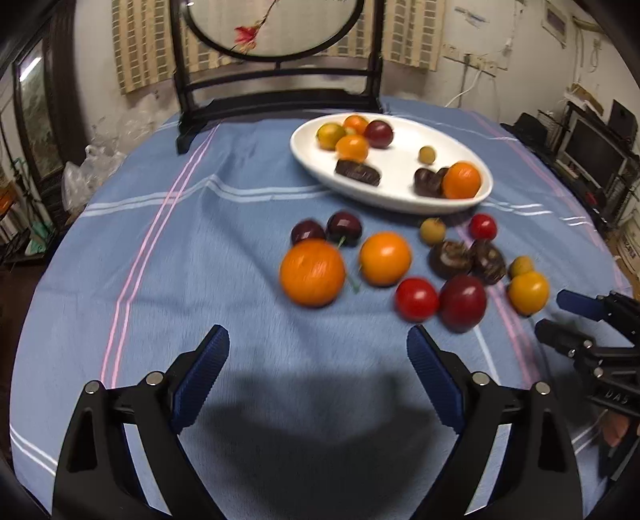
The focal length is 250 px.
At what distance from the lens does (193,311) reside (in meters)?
0.158

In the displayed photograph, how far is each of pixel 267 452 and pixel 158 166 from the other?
1.238 feet

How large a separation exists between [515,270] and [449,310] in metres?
0.104

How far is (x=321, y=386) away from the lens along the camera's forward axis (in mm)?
131

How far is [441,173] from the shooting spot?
24.0cm

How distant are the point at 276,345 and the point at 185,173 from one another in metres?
0.261

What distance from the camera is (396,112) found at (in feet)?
1.479

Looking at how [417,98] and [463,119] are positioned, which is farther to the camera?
[417,98]

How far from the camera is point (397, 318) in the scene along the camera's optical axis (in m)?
0.161

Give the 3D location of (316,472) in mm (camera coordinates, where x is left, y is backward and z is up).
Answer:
(0, -98, -114)

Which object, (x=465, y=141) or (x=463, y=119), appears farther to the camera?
(x=463, y=119)

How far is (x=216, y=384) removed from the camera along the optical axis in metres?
0.128

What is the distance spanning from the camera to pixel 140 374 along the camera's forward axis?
0.125m

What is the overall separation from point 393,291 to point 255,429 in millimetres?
133

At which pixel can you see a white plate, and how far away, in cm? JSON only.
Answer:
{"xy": [400, 196], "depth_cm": 18.7}

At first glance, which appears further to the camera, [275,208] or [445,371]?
[275,208]

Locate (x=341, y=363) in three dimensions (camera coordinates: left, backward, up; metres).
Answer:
(-0.015, -0.140, -0.061)

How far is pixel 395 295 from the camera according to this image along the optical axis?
0.158 metres

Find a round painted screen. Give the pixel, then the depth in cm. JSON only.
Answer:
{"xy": [276, 60], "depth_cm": 29.9}
